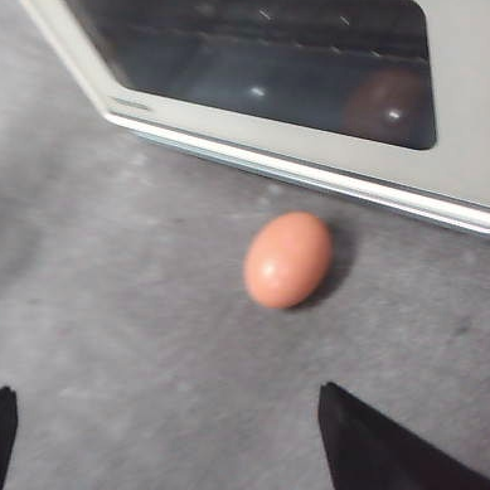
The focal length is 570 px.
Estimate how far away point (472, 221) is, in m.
0.283
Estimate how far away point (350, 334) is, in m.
0.307
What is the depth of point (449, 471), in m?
0.083
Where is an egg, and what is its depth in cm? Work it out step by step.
Pixel: (287, 258)
Edge pixels: (265, 305), (310, 215)
Size in pixels = sqrt((310 - 265)^2 + (305 - 215)^2) = 101 px
Physical size ≈ 5.8 cm
Distance = focal length * physical size / size in pixels = 570 * 5.8 / 101 = 32.7 cm
